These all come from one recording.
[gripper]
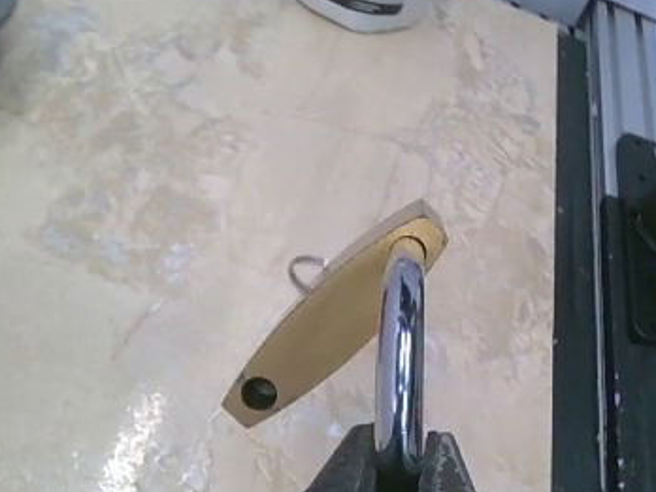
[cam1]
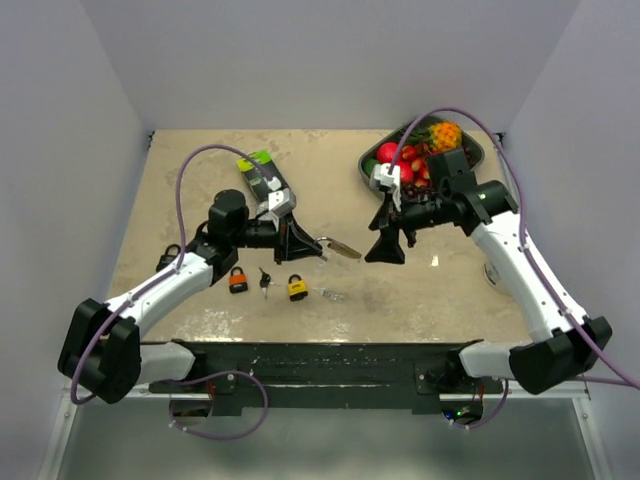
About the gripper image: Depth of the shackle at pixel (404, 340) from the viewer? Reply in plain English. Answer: About 5.0 inches from the camera.
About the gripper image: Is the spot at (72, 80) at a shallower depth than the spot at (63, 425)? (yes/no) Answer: no
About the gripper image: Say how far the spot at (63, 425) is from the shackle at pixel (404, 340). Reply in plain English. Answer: Somewhere around 10.4 inches.
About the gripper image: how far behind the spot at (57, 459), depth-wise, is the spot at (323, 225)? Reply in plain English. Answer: That's about 4.6 inches.
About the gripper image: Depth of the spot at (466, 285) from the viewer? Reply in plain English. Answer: Depth: 17.7 inches.
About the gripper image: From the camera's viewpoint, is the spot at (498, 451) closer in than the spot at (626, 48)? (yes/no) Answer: yes
